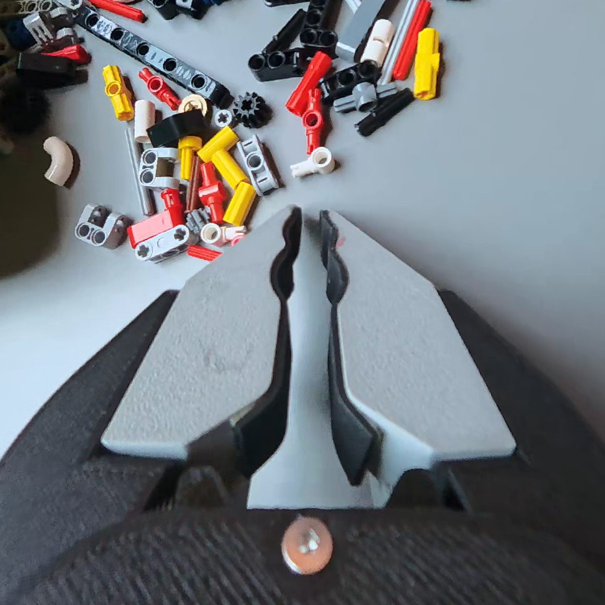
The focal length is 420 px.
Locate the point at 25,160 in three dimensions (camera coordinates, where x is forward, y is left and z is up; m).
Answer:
(0.188, 0.125, 0.066)

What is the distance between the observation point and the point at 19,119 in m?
0.182

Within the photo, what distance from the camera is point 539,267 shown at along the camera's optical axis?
0.440 ft

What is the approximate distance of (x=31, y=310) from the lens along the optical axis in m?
0.183

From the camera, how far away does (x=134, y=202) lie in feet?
0.565

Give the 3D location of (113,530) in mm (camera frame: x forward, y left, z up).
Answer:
(56, 23, -27)

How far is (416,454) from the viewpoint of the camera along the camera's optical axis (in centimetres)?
6.7

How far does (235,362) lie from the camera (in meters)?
0.081

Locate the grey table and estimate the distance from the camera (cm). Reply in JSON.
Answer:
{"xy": [598, 184], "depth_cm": 13.0}

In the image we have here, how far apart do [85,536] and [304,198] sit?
0.404 feet

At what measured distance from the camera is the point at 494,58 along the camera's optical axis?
140 mm

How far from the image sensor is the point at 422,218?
0.473 ft
